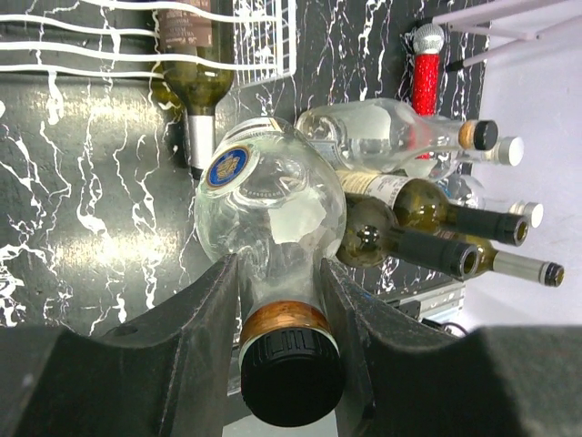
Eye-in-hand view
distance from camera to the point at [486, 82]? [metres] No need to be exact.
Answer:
About 0.79 metres
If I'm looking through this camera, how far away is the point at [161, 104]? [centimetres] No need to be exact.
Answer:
About 40 centimetres
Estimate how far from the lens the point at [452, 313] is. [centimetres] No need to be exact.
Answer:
About 88 centimetres
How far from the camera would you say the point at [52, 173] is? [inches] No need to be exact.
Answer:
About 14 inches
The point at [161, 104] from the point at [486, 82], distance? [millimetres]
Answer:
About 735 millimetres
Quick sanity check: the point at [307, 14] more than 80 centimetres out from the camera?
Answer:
No
